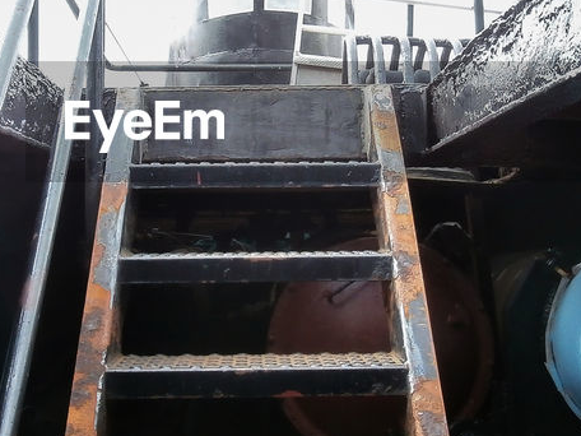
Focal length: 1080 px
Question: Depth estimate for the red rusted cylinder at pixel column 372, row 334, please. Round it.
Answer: Roughly 246 cm.

